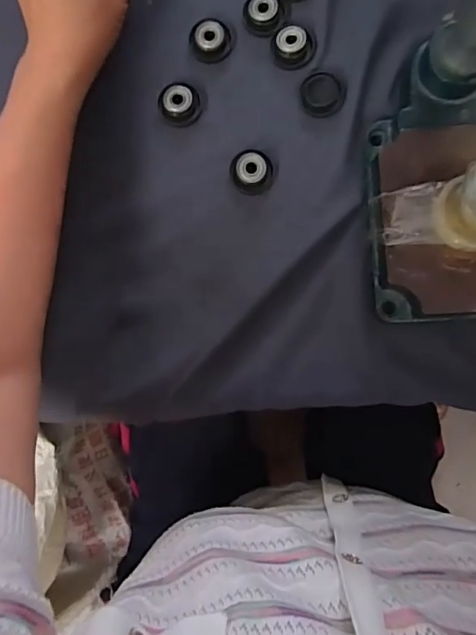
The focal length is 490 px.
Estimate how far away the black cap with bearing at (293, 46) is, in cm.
36.2
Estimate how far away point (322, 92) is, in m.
0.363
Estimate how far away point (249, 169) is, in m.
0.357
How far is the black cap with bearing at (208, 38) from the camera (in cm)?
36.9
